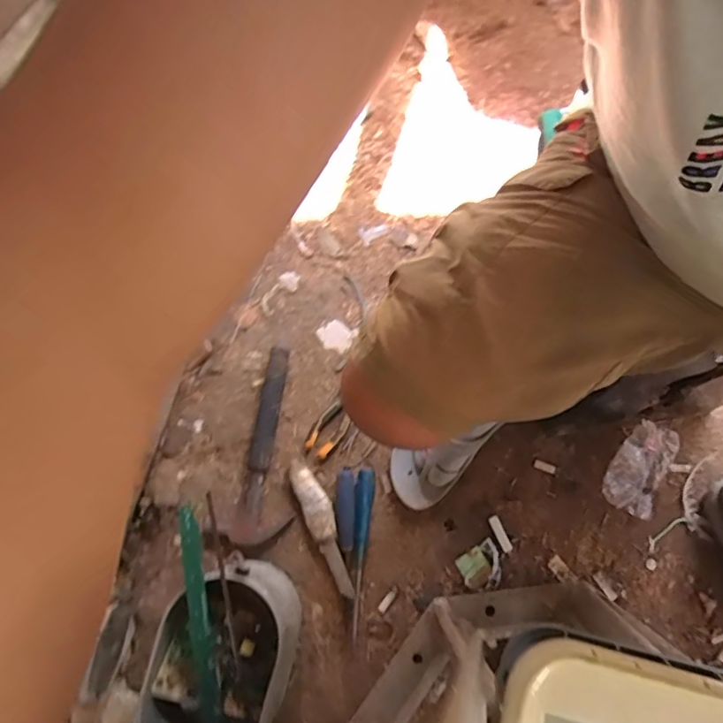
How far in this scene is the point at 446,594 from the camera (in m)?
0.760

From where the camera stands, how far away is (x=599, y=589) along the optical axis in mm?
742

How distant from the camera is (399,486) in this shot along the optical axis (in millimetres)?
798

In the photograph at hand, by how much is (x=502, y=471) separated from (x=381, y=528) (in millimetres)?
205

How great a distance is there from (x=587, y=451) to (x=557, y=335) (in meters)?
0.480

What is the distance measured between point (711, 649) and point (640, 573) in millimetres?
123

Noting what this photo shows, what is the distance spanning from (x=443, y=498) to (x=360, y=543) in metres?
0.144

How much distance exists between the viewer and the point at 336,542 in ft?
2.542

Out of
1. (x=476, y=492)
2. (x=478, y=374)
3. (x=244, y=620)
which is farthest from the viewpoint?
(x=476, y=492)

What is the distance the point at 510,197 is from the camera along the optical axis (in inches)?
16.43

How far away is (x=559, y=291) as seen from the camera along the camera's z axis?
377 mm

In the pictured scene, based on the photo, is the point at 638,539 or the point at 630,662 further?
the point at 638,539

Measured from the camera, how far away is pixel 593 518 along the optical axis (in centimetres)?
77.0

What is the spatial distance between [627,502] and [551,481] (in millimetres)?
108

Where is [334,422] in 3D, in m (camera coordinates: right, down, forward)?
(-0.043, 0.098, 0.835)

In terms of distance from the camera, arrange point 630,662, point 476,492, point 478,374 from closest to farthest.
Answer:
point 630,662 < point 478,374 < point 476,492

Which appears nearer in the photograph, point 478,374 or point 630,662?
point 630,662

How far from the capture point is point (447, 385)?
362 mm

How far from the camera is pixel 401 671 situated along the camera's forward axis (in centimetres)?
72.2

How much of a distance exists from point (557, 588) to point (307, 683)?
379mm

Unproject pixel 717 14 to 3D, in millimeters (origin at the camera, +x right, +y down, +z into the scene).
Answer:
(117, -114, 172)

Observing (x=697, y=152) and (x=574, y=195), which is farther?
(x=574, y=195)

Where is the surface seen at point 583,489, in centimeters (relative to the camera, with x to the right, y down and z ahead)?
(33.2, 19.1, 77.9)
